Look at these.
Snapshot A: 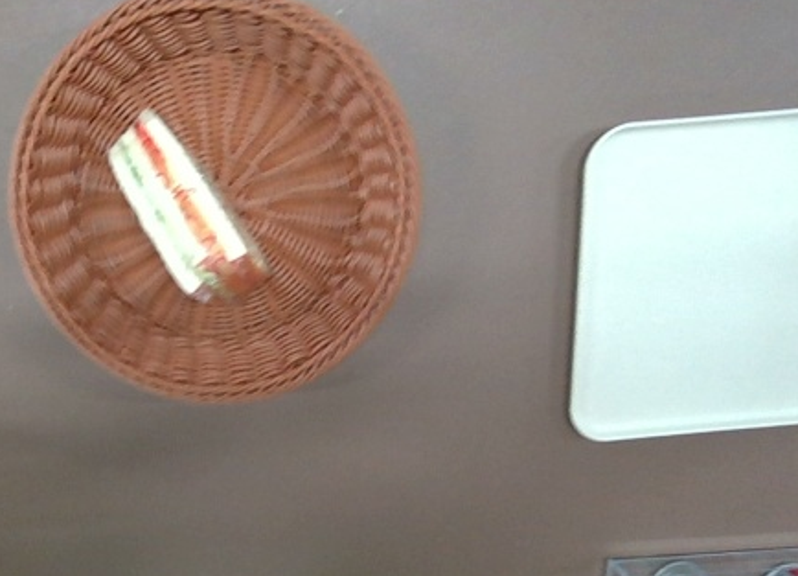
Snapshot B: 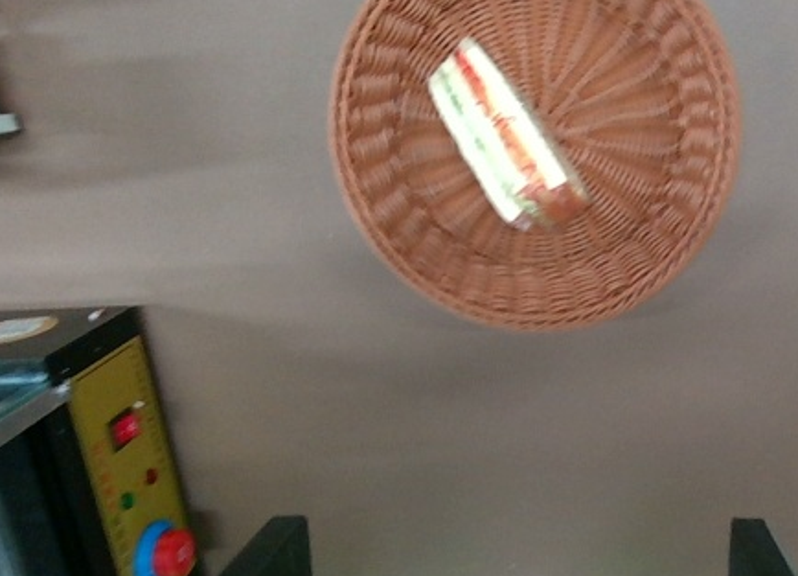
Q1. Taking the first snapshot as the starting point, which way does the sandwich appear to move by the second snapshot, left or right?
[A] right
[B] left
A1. A

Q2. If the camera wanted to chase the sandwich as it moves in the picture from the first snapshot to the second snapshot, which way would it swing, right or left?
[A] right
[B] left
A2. A

